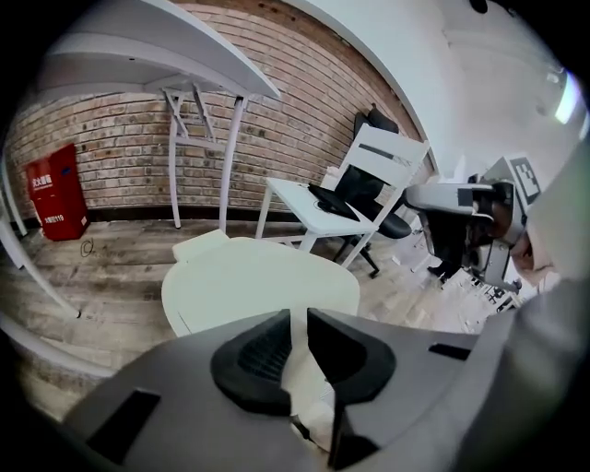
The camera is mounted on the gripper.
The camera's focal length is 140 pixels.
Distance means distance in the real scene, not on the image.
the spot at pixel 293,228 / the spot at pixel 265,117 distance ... 79.8 centimeters
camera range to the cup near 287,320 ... no cup visible
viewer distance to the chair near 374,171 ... 55.7 centimeters
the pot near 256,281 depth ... no pot visible
